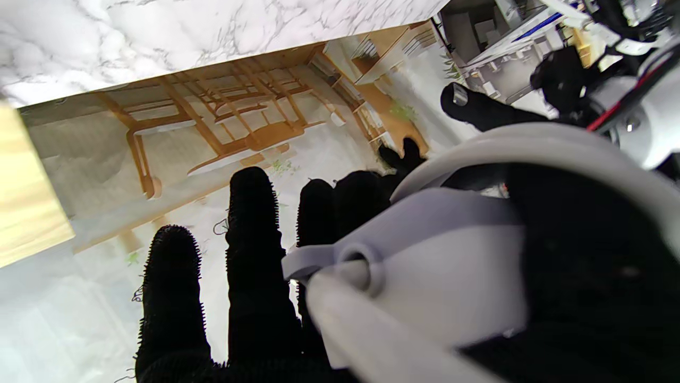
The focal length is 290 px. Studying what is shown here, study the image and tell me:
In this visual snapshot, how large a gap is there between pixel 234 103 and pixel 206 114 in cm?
8.3

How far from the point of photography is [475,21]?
2293 millimetres

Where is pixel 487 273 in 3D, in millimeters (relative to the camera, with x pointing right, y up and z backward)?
(34, -17, -62)

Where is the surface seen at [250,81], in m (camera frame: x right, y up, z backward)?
(-0.232, 0.319, -0.823)

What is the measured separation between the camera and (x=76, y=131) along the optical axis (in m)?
0.557

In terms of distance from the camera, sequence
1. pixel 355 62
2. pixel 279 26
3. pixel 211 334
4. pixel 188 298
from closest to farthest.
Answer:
pixel 188 298, pixel 279 26, pixel 211 334, pixel 355 62

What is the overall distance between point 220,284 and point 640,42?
1.050 m

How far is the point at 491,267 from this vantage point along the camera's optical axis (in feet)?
0.206

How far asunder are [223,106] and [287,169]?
0.754ft

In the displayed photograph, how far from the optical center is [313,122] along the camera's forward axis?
86.1cm

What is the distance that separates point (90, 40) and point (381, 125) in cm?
82.6

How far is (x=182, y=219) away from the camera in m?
0.580

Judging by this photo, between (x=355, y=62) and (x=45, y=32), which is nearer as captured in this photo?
(x=45, y=32)

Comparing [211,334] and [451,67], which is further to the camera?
[451,67]

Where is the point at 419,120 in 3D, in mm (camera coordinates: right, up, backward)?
(344, 288, -1139)

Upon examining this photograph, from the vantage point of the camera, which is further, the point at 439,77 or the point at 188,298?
the point at 439,77

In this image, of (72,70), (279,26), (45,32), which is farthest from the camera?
(279,26)

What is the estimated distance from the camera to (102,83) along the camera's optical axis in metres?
0.380

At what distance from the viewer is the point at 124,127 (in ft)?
1.976

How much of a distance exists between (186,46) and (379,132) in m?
0.691

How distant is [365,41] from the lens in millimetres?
1162

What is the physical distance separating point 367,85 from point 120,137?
0.818 metres

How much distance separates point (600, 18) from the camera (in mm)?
671
